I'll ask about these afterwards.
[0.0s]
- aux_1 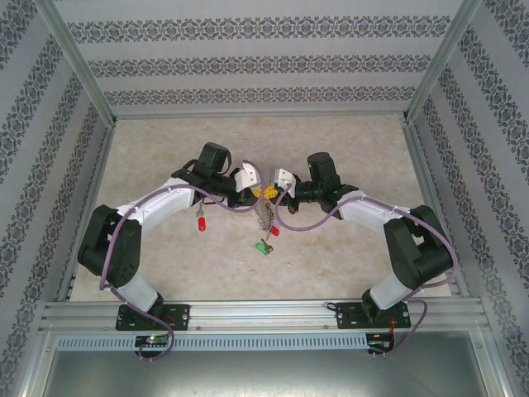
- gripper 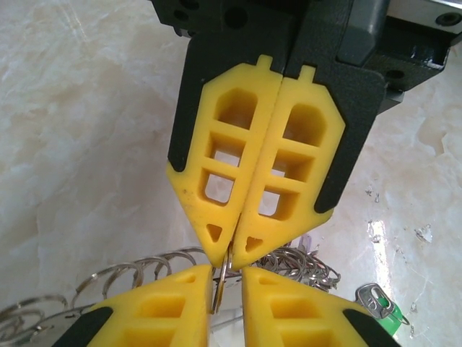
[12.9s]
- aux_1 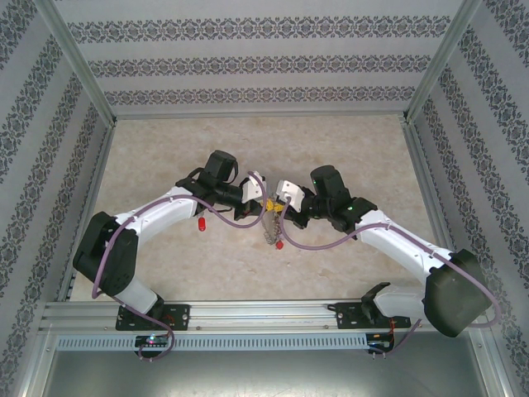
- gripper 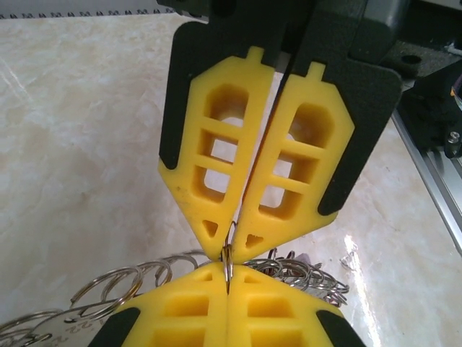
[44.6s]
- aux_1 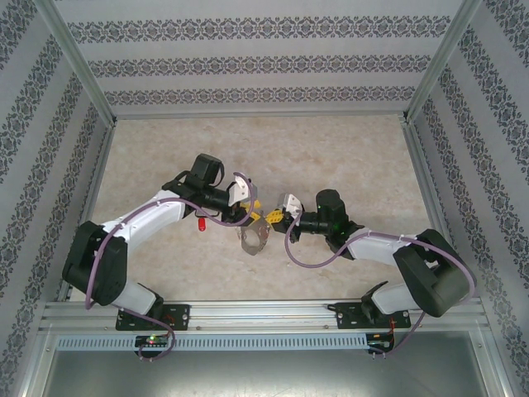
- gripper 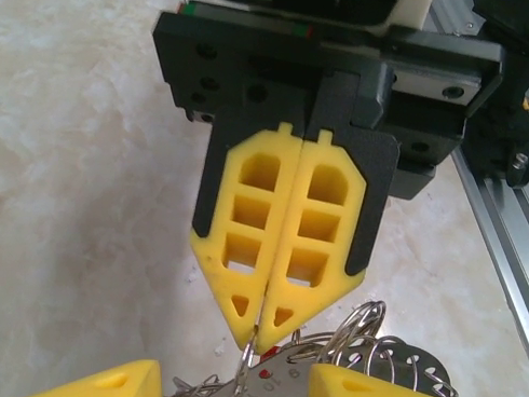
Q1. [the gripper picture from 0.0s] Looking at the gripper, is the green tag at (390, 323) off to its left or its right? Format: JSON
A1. {"value": "right"}

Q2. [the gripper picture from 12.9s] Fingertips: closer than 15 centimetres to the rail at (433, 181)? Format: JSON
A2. {"value": false}

